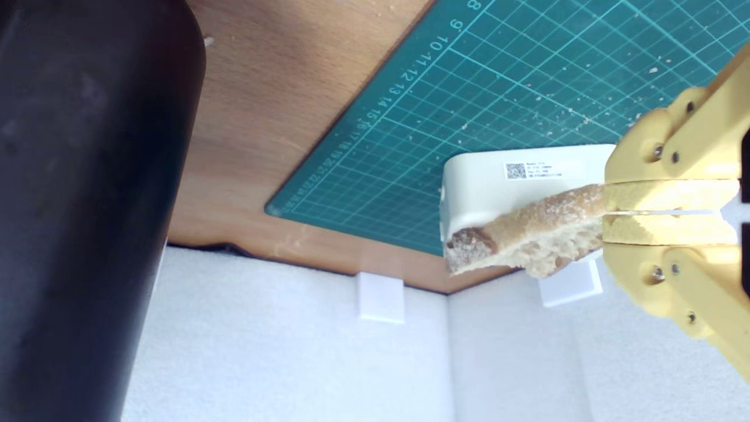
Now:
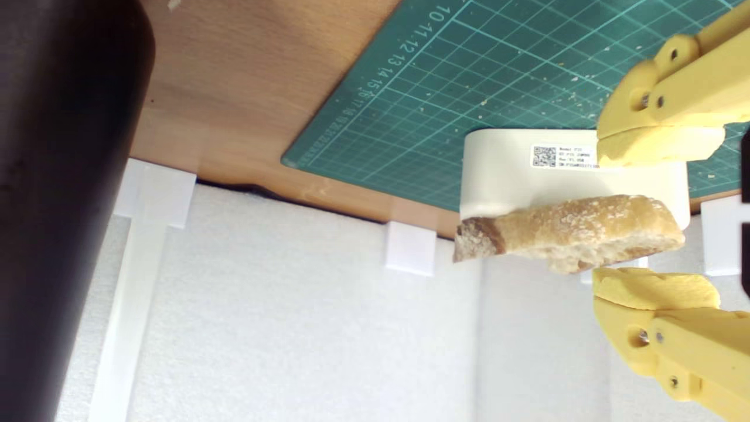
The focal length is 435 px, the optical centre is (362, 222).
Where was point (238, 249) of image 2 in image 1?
[212, 310]
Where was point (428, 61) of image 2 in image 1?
[423, 89]
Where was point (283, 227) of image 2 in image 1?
[256, 284]
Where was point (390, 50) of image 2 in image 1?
[393, 80]
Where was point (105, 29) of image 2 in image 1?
[184, 38]
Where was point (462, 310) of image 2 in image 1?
[435, 356]
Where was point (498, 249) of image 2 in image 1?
[492, 250]
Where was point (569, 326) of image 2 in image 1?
[540, 349]
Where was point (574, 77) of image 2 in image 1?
[538, 97]
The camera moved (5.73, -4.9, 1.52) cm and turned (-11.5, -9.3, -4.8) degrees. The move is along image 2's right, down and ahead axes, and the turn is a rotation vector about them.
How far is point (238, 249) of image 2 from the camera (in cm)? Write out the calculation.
In image 1: (212, 310)
Lens distortion: small
Without the rotation = (212, 310) rotated by (11.5, 9.3, 4.8) degrees = (287, 210)
Shift in x = 287 - 238 = 49 px
Pixels from centre = 287 - 362 = -75 px
Depth = (focal length * move right - pixels from centre * move ahead) / shift = (435 * 5.73 - (-75) * 1.52) / 49 = (2492.55 - (-114)) / 49 = 2606.55 / 49 = 53.2 cm
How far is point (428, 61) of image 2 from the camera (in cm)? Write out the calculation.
In image 1: (423, 89)
Lens distortion: small
Without the rotation = (423, 89) rotated by (11.5, 9.3, 4.8) degrees = (523, -13)
Shift in x = 523 - 428 = 95 px
Pixels from centre = 523 - 362 = 161 px
Depth = (focal length * move right - pixels from centre * move ahead) / shift = (435 * 5.73 - 161 * 1.52) / 95 = (2492.55 - 244.72) / 95 = 2247.83 / 95 = 23.7 cm
